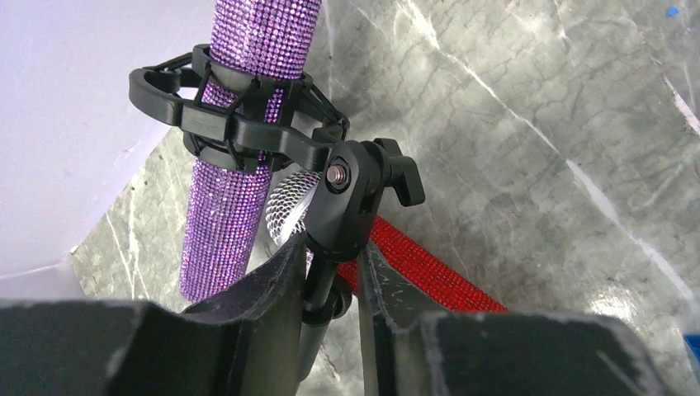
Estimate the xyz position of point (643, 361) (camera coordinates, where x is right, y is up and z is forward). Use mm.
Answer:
(26, -14, 31)

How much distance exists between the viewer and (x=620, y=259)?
0.495 ft

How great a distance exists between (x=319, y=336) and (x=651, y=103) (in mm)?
159

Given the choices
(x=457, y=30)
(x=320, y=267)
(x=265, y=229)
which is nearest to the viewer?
(x=320, y=267)

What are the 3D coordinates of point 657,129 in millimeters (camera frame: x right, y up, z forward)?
(120, 28, 137)

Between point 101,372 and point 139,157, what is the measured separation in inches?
12.20

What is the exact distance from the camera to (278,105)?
14.7 centimetres

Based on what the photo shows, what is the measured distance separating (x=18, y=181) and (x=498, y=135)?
1.060ft

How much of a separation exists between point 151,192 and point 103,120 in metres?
0.076

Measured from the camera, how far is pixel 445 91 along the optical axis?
17.2 cm

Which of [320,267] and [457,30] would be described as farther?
[457,30]

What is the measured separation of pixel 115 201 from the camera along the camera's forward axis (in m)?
0.331

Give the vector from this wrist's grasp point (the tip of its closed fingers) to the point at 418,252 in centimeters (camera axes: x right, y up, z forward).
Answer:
(4.1, -0.9, 3.1)

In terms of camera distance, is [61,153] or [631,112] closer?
[631,112]

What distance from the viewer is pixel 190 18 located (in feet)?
0.656

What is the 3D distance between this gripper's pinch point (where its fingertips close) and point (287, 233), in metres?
0.038

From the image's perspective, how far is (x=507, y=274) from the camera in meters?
0.174

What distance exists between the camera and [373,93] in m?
0.190

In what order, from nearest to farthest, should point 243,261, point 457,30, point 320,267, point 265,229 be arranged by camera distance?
1. point 320,267
2. point 457,30
3. point 243,261
4. point 265,229

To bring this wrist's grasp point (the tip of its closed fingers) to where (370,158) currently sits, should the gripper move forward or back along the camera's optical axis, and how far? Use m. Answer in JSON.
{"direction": "back", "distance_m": 0.033}

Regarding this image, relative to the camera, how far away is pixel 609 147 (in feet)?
0.477

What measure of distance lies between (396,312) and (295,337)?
0.162ft

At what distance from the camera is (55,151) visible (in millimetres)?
245

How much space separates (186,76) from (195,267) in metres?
0.097

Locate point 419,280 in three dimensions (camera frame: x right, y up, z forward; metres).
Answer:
(0.034, -0.039, 0.173)

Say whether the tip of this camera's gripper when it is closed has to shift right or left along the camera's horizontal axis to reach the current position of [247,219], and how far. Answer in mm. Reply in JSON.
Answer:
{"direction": "left", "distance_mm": 45}

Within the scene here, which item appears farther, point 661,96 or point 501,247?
point 501,247
